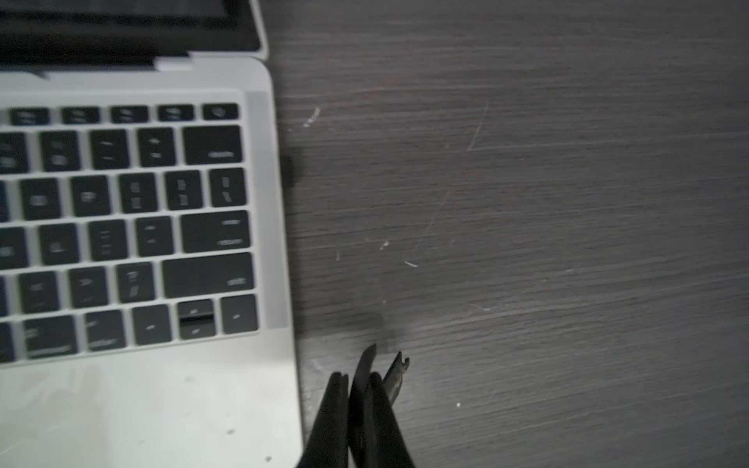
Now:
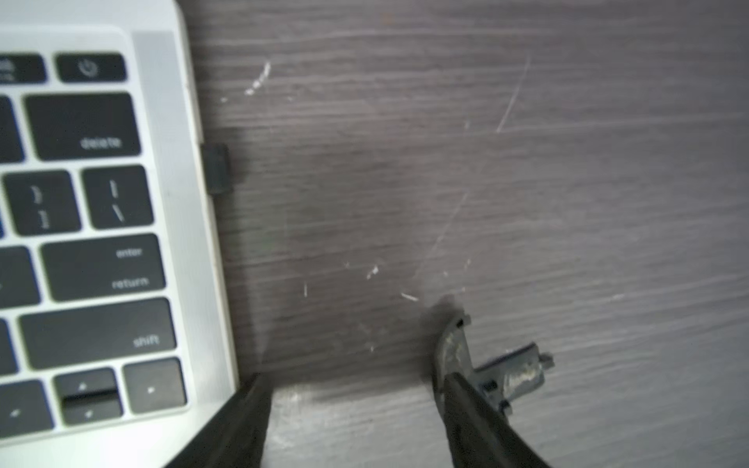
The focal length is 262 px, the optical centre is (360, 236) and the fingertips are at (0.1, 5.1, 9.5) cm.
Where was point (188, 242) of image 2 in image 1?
[267, 217]
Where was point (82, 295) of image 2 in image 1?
[200, 248]
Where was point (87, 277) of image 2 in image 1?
[204, 237]
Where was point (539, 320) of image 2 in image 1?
[509, 286]
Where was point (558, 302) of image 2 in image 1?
[523, 273]
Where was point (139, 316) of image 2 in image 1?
[233, 264]
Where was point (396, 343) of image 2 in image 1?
[401, 298]
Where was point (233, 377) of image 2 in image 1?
[290, 311]
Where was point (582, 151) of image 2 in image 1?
[530, 164]
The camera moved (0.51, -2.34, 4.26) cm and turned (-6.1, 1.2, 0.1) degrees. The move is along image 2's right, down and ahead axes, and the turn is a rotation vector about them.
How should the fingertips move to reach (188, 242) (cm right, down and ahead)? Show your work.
Match in image 1: (267, 217)
Lens distortion: small
Without the rotation = (267, 217) rotated by (6.1, -1.2, -0.1) degrees = (259, 189)
Shift in x = 259 - 188 = 71 px
Pixels from centre = 259 - 360 = -101 px
Depth = (focal length * move right - pixels from centre * move ahead) / shift = (262 * 0.51 - (-101) * 4.26) / 71 = (133.62 - (-430.26)) / 71 = 563.88 / 71 = 7.9 cm
Right of the camera = (x - centre x) * depth / focal length = (188 - 360) * 7.9 / 262 = -5.2 cm
Down from the camera = (y - centre y) * depth / focal length = (242 - 236) * 7.9 / 262 = 0.2 cm
From the fingertips = (right, down, depth) - fingertips = (-5.2, 0.2, 7.9) - (0.1, 5.1, 9.5) = (-5.3, -4.9, -1.6) cm
Between the fingers? no
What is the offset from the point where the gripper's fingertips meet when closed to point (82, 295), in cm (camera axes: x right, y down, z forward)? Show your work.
Match in image 1: (200, 248)
Lens distortion: small
Without the rotation = (200, 248) rotated by (6.1, -1.2, -0.1) degrees = (192, 220)
Shift in x = 192 - 82 = 110 px
Pixels from centre = 192 - 360 = -168 px
Depth = (focal length * move right - pixels from centre * move ahead) / shift = (262 * 0.51 - (-168) * 4.26) / 110 = (133.62 - (-715.68)) / 110 = 849.3 / 110 = 7.7 cm
Right of the camera = (x - centre x) * depth / focal length = (82 - 360) * 7.7 / 262 = -8.2 cm
Down from the camera = (y - centre y) * depth / focal length = (295 - 236) * 7.7 / 262 = 1.7 cm
From the fingertips = (right, down, depth) - fingertips = (-8.2, 1.7, 7.7) - (0.1, 5.1, 9.5) = (-8.3, -3.4, -1.8) cm
Between the fingers? no
